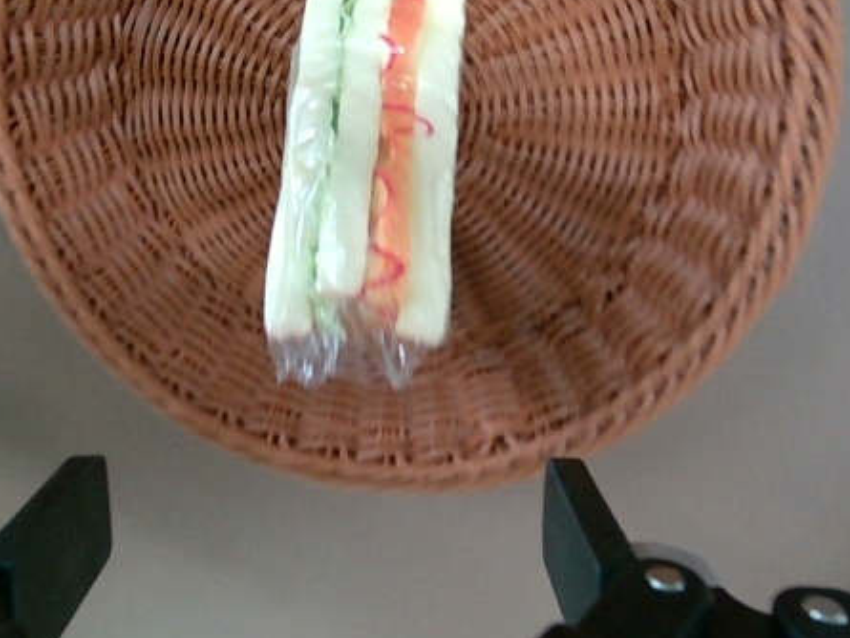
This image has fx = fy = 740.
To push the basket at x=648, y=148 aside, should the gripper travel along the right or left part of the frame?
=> Right.
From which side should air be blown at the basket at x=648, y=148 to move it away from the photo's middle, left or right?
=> Left.
